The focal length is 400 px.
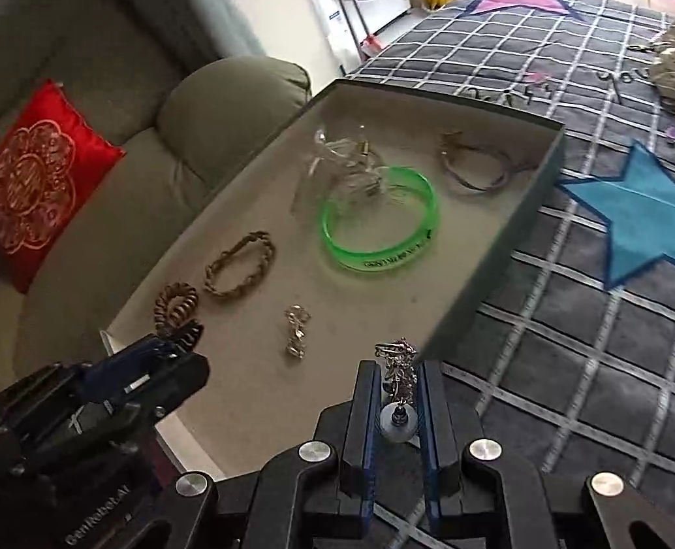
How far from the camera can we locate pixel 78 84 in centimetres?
80.3

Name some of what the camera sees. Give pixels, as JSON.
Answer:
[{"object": "silver chain", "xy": [399, 369]}]

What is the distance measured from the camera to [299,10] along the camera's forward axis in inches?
40.64

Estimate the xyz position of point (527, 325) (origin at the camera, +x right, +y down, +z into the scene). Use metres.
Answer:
(0.096, 0.026, 0.188)

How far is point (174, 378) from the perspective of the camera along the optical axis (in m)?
0.173

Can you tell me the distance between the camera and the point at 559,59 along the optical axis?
30.6cm

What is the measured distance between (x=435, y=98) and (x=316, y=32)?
1075mm

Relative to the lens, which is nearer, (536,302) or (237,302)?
(536,302)

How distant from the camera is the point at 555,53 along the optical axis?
31.2cm

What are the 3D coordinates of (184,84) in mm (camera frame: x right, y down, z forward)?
(-352, -414, 778)

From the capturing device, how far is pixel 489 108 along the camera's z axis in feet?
0.803

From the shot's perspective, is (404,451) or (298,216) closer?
(404,451)

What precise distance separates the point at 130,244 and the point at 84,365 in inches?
17.23

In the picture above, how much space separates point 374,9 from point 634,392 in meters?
1.940

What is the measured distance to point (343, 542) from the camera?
0.163 metres

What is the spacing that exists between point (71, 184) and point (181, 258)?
26.79 inches

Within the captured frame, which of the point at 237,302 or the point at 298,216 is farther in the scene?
the point at 298,216

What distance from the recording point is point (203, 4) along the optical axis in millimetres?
751
